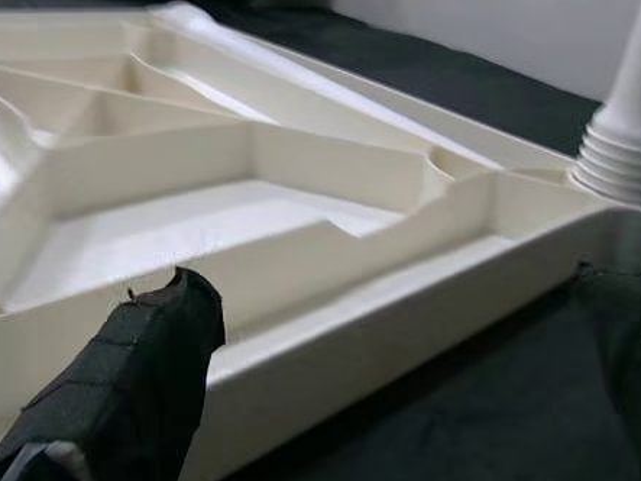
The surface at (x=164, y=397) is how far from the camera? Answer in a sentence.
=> From where the picture was taken, the surface at (x=164, y=397) is about 82 millimeters away.
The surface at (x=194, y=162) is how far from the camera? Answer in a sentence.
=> From where the picture was taken, the surface at (x=194, y=162) is about 322 millimeters away.
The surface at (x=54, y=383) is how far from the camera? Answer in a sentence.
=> From where the picture was taken, the surface at (x=54, y=383) is about 75 millimeters away.
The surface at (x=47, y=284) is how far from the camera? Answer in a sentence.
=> From where the picture was taken, the surface at (x=47, y=284) is about 232 millimeters away.
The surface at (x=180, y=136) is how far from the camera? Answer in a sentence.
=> From where the picture was taken, the surface at (x=180, y=136) is about 315 millimeters away.
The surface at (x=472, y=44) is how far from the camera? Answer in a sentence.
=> From where the picture was taken, the surface at (x=472, y=44) is about 724 millimeters away.
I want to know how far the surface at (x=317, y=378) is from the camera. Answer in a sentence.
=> Along the camera's viewing axis, the surface at (x=317, y=378) is 168 millimeters out.
